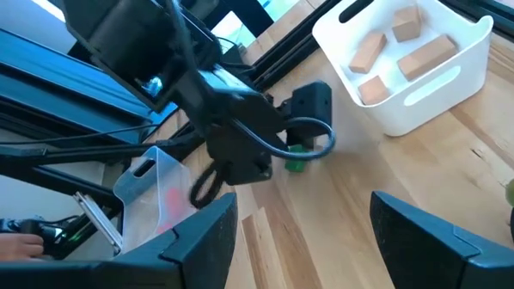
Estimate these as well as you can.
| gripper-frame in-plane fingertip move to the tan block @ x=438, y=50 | right: 18.2cm, then up: 5.7cm |
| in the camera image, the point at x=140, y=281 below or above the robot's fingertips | below |
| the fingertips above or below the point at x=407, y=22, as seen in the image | below |
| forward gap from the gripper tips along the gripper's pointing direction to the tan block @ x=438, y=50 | 26.4cm |
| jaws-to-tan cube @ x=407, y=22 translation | right: 15.9cm, then up: 9.1cm, then forward: 31.2cm |
